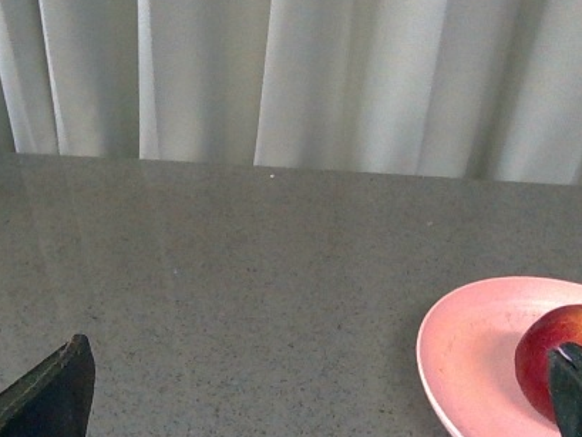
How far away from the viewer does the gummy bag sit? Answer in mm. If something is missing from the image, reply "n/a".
n/a
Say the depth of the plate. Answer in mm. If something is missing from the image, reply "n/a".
420
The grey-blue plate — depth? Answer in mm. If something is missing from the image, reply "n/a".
n/a
